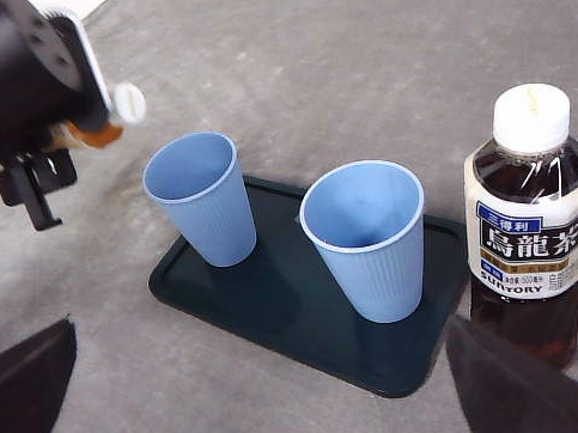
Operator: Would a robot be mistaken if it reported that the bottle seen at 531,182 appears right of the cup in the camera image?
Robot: no
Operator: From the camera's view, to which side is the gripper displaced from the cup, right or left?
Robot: left
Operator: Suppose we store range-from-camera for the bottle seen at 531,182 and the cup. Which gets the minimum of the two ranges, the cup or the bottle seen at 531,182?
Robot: the bottle
